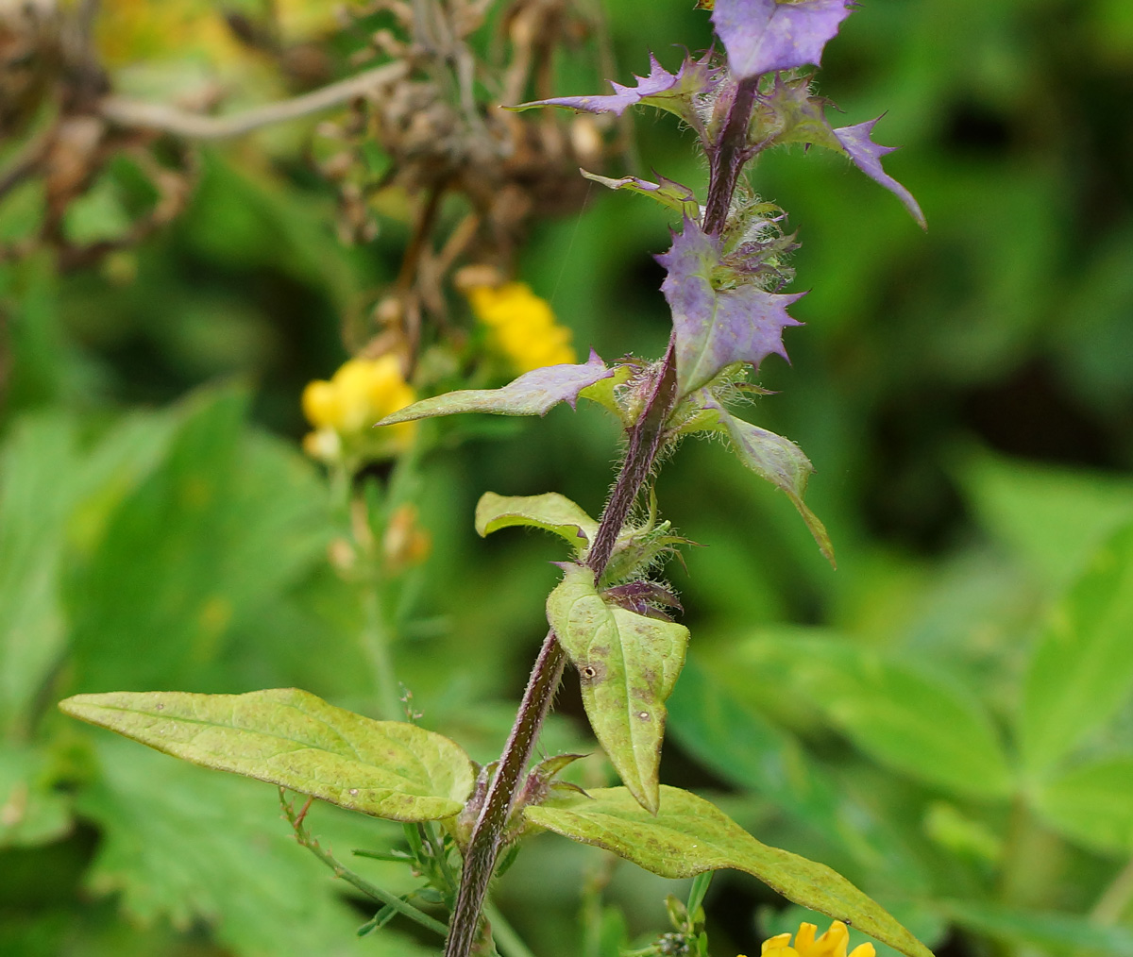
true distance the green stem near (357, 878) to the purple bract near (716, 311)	9.2 cm
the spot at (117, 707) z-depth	20.6 cm
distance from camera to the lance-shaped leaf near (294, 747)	21.0 cm
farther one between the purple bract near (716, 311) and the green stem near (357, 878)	the green stem
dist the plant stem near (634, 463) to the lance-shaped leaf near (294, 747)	5.6 cm
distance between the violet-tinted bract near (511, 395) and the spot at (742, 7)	5.3 cm
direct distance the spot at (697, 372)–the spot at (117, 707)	8.3 cm
